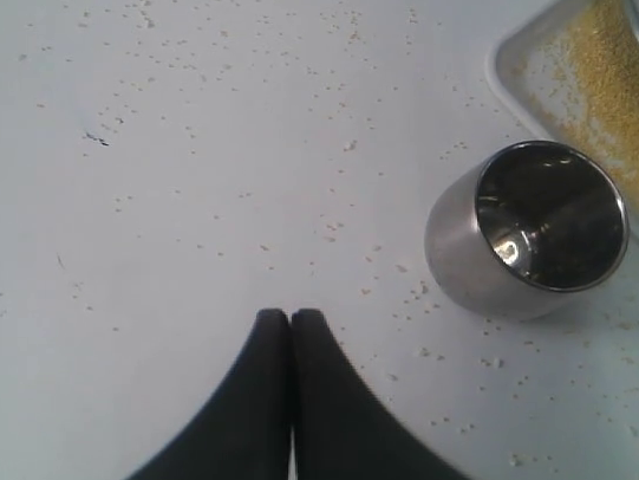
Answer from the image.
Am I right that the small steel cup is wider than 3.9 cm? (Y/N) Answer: Y.
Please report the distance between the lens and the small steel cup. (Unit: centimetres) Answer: About 31.2 cm.
